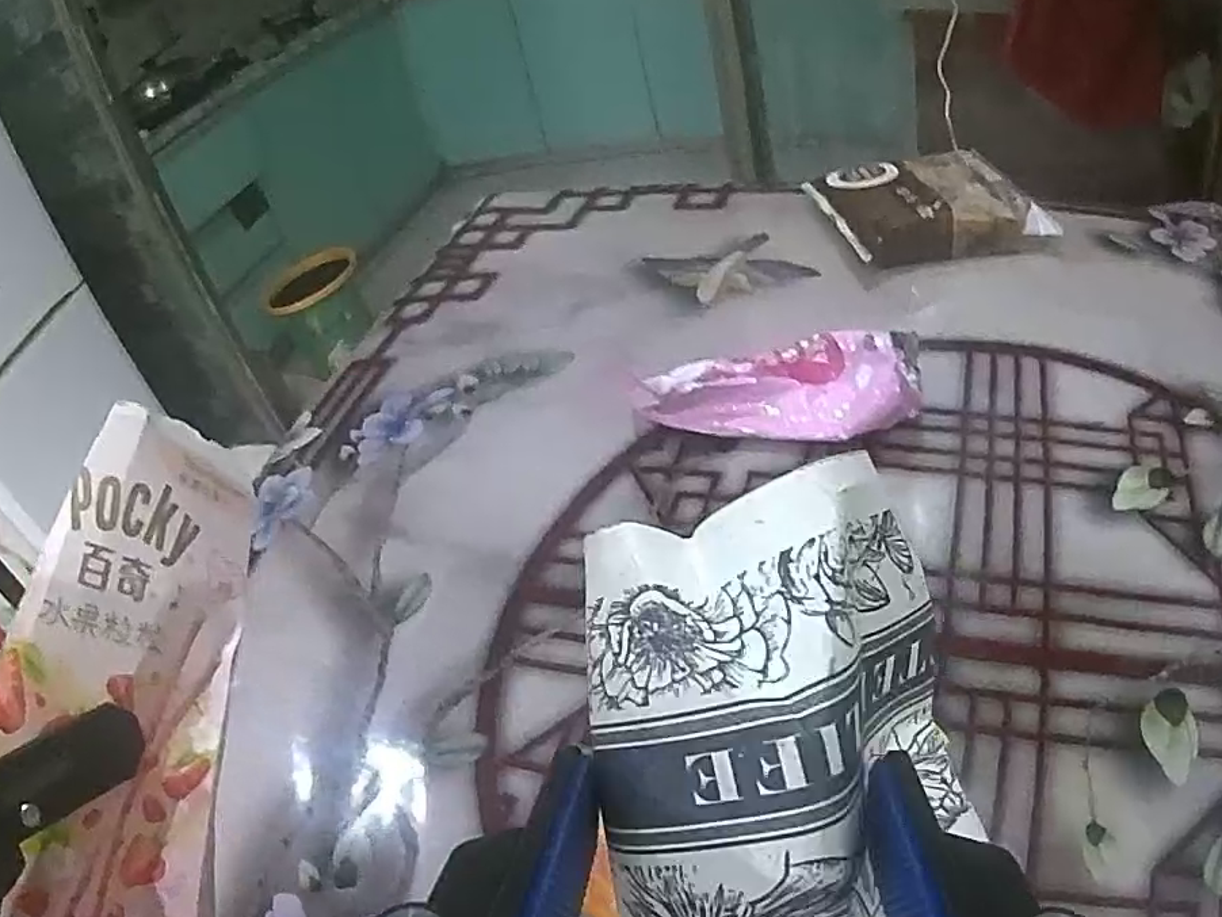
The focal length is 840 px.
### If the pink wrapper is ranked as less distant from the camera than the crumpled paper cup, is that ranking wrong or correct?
wrong

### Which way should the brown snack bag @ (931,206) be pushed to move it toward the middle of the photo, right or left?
left

